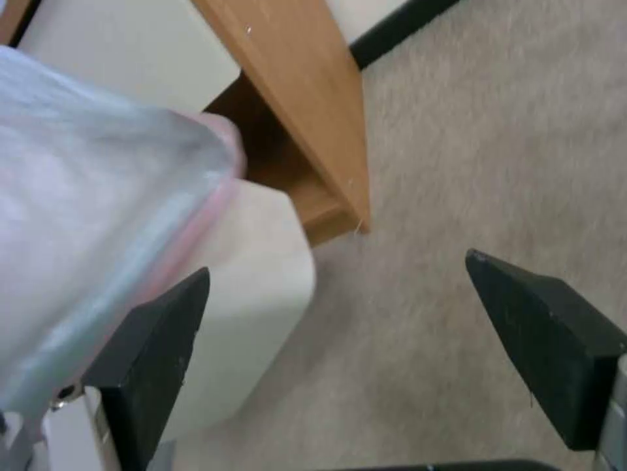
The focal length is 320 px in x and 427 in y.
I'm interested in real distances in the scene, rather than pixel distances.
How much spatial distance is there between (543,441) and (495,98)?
1.202 ft

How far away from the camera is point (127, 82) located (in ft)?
1.197

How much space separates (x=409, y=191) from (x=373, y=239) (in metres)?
0.085

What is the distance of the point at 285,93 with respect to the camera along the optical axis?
0.398 m

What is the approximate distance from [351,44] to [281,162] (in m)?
0.258

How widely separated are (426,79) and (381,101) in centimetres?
9.1

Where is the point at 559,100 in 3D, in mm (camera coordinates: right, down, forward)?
(340, -140, 434)

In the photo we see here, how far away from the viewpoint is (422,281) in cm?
44.9

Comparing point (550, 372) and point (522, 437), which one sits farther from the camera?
point (522, 437)

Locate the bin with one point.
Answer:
[261, 275]

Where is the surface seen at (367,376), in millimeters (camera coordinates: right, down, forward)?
(76, 147, 444)

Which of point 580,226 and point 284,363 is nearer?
point 580,226

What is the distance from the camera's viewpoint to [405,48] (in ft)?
2.177

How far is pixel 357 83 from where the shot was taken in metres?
0.676

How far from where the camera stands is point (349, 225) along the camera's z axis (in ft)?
1.827

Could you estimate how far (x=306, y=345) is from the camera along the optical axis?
52.3cm

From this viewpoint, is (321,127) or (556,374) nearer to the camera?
(556,374)

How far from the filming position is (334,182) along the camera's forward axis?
474 millimetres

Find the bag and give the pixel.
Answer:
[196, 222]
